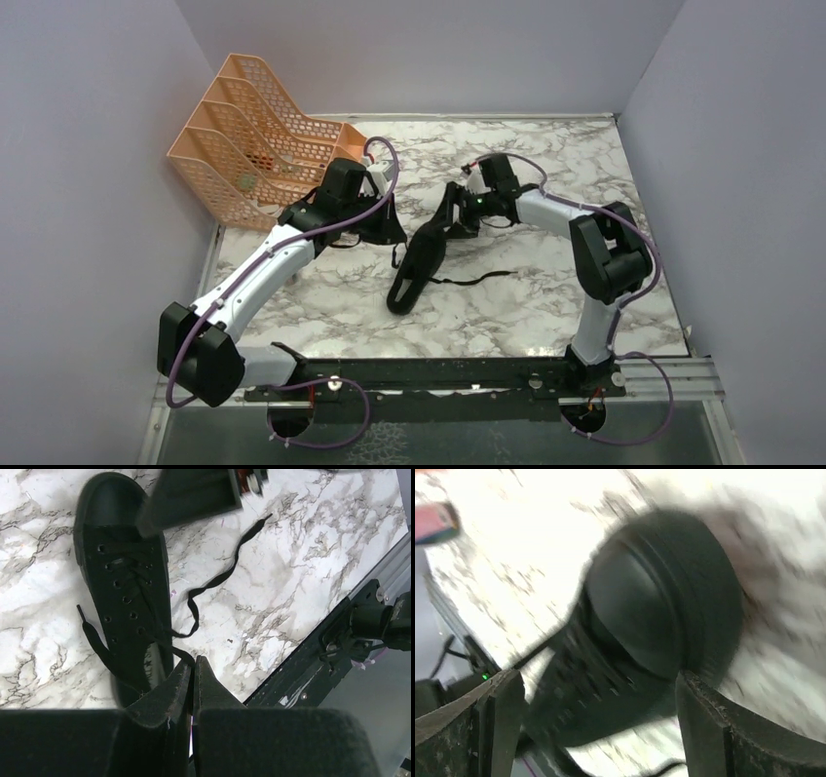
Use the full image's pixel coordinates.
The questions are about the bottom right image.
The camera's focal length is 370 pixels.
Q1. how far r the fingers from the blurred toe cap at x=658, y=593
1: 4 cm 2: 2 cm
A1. 1: 4 cm

